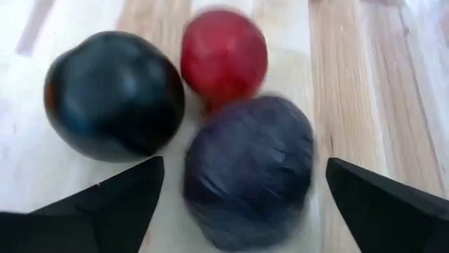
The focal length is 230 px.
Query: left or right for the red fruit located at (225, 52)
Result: Should be left.
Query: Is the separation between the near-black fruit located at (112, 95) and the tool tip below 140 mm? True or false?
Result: true
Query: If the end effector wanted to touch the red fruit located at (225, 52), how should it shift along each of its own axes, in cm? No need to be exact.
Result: It's 1 cm left, 5 cm up and 1 cm forward in the gripper's frame.
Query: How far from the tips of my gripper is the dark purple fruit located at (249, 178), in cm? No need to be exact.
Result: Roughly 4 cm.
